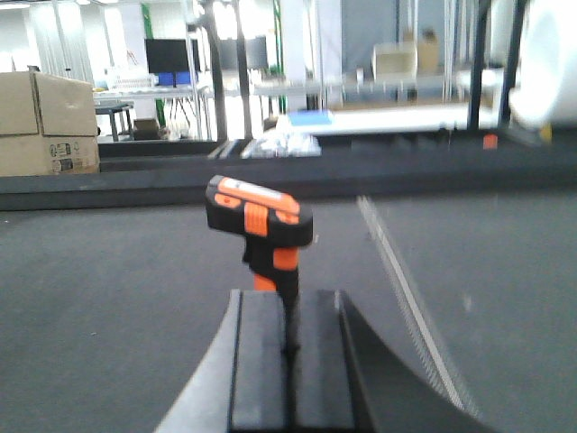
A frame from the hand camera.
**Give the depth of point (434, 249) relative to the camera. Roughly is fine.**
about 27 in

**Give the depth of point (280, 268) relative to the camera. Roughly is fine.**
about 17 in

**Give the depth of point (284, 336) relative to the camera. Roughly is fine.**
about 4 in

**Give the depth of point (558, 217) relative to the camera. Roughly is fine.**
about 31 in

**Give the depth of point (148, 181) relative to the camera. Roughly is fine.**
about 38 in

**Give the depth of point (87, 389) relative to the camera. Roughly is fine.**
about 17 in

